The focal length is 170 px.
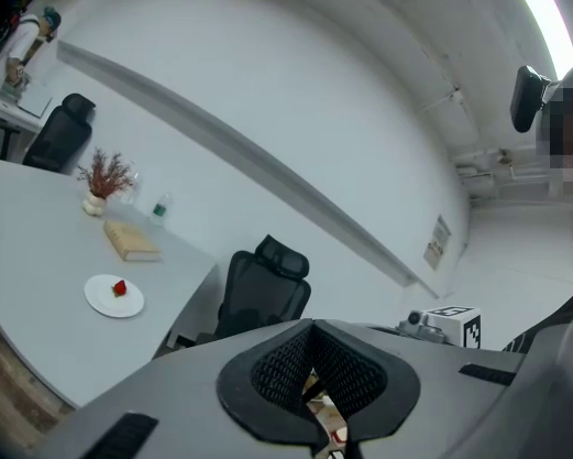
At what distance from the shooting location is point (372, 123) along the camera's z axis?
110.5 cm

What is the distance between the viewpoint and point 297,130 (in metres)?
0.980

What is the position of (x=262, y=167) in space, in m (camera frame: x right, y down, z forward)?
(-0.167, -0.415, 1.096)

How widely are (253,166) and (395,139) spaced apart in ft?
3.971

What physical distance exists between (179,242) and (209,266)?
0.252 metres

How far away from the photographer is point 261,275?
87.9 cm

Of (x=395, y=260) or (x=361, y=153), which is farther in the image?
(x=395, y=260)

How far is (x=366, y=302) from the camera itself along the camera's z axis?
1359 millimetres

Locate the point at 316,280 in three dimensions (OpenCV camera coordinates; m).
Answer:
(0.224, 0.390, 1.221)

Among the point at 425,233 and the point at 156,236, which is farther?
the point at 425,233

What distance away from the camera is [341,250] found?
126.2 cm

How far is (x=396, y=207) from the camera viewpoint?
1202 millimetres

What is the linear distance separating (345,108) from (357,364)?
1444 mm

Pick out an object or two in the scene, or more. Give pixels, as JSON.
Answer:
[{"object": "strawberry", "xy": [121, 287]}, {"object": "plate", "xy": [101, 299]}]

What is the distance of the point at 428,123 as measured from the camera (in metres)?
1.281

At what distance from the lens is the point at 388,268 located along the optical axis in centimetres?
140.5

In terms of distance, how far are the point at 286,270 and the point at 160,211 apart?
2.796ft
